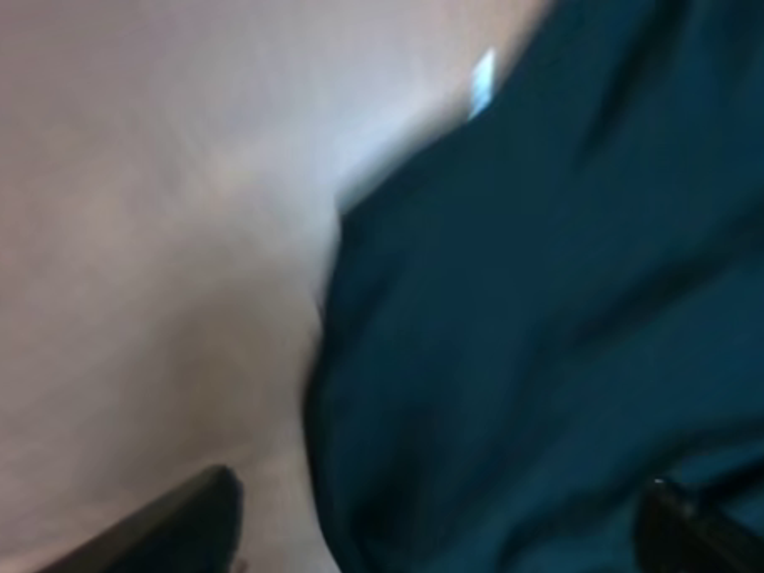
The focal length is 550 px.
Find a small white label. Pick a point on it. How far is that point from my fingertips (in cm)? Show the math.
Where the fingertips would meet: pixel (436, 495), depth ≈ 9.5 cm
Small white label: pixel (483, 77), depth ≈ 24.8 cm
Ahead = object depth - fingertip depth = 24.8 - 9.5 = 15.3 cm
Right of the fingertips ≈ 2.0 cm
Down from the fingertips ≈ -13.6 cm
Straight-line distance = √(ahead² + right² + down²) = √(15.3² + 2.0² + (-13.6)²) = 20.6 cm
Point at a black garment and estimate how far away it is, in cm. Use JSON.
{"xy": [659, 302], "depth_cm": 27.3}
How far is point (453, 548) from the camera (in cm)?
25.7
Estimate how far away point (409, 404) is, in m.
0.249
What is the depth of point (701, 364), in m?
0.281
